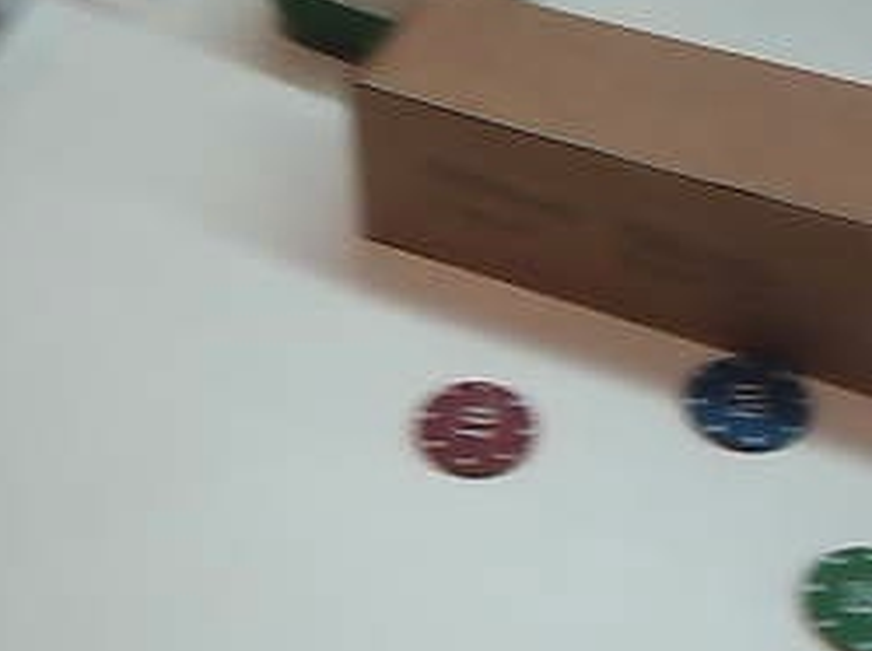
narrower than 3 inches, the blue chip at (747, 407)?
yes
